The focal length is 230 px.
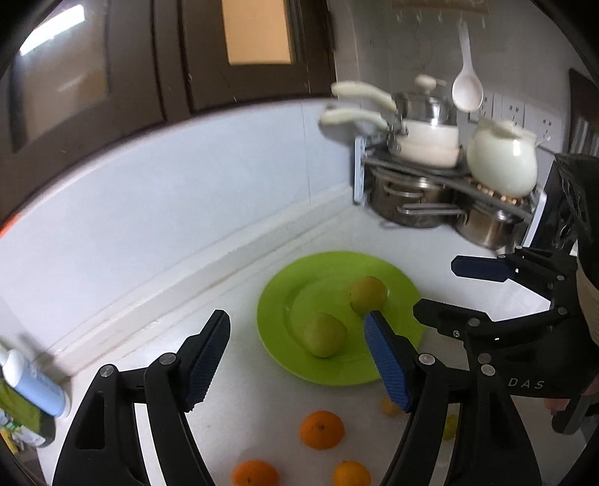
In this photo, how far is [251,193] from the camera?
0.359 m

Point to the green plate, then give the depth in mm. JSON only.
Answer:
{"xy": [285, 299], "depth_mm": 311}

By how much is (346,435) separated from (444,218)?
18.03 inches

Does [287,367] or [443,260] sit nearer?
[287,367]

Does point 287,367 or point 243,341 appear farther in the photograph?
point 243,341

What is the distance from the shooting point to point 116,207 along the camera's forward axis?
0.717 ft

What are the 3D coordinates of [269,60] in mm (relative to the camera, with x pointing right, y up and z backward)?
(-54, 376, -328)

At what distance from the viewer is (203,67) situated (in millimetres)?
252

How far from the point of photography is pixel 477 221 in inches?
13.80

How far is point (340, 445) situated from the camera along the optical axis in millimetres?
163

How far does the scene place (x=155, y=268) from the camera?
291mm

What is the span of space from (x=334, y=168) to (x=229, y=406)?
1.521 ft

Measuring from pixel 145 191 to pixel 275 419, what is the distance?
0.308m

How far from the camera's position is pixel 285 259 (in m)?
0.398

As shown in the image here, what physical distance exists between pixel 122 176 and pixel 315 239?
346mm

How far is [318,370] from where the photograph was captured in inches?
8.69

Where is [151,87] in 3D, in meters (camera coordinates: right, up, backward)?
(-0.214, 0.245, -0.219)

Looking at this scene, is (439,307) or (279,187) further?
(279,187)
